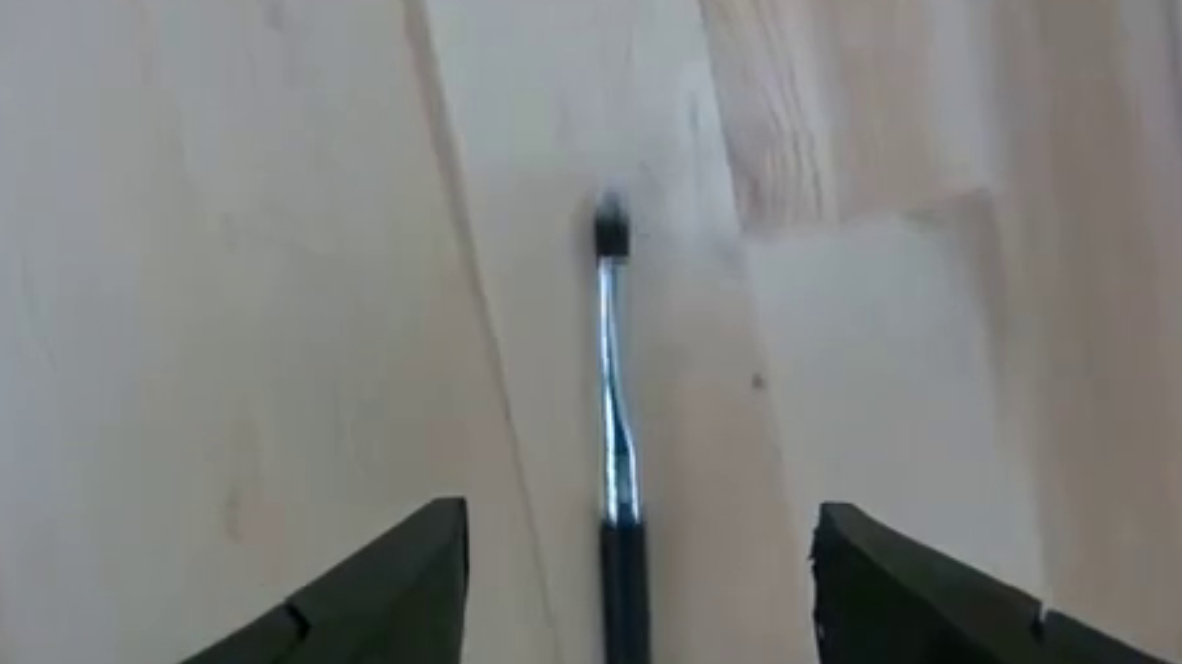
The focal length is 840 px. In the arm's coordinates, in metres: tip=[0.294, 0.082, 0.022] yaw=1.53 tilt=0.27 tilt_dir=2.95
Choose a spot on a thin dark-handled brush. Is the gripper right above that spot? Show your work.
Thin dark-handled brush: pixel (615, 442)
Going straight down, the gripper lands at: (607, 480)
Error right in the image ≈ 0.001 m
Error up in the image ≈ 0.006 m
Image right, in the arm's axes = (cos(yaw), sin(yaw)) = (cos(1.53), sin(1.53)) = (0.041, 0.999)
Image up, in the arm's axes = (-sin(yaw), cos(yaw)) = (-0.999, 0.041)
Move = error right × image right + error up × image up = 0.001 × (0.041, 0.999) + 0.006 × (-0.999, 0.041) = (-0.006, 0.001) m
Goal = tip + move = (0.294, 0.082) + (-0.006, 0.001) = (0.288, 0.083) m
Distance to move = √((-0.006)² + 0.001²) = 0.006 m
Lined up (within 0.02 m)? 0.006 < 0.02, so yes
